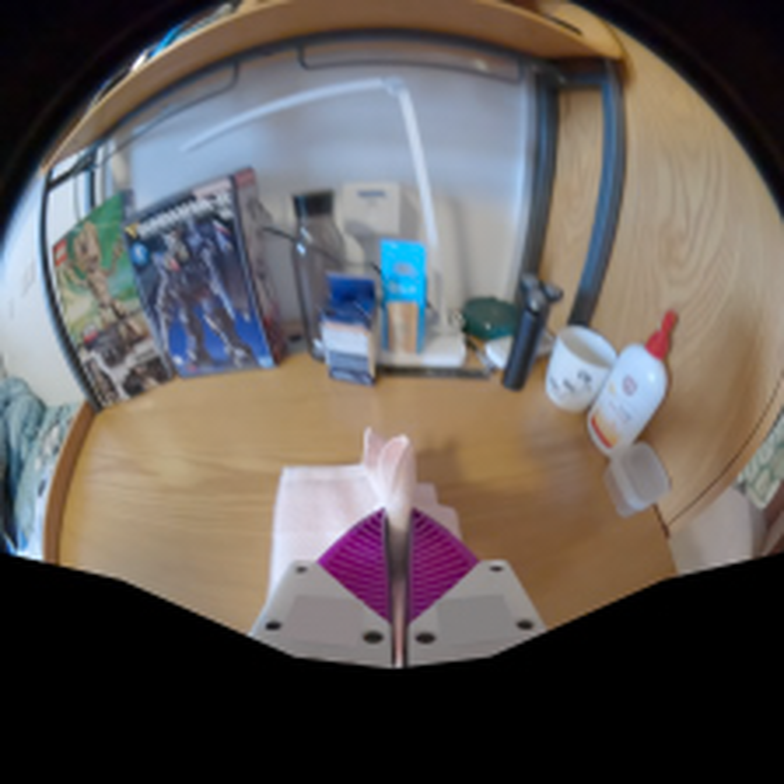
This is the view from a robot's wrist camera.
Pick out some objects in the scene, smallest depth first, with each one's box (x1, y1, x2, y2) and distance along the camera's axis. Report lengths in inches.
1. clear plastic container: [606, 441, 668, 518]; 10.2 in
2. white bottle with red cap: [588, 312, 676, 455]; 10.2 in
3. robot model kit box: [126, 175, 280, 378]; 11.7 in
4. black electric shaver: [504, 273, 564, 388]; 12.5 in
5. white cup: [546, 326, 616, 413]; 13.0 in
6. clear bottle: [290, 192, 343, 360]; 14.2 in
7. white desk lamp: [182, 77, 466, 368]; 18.0 in

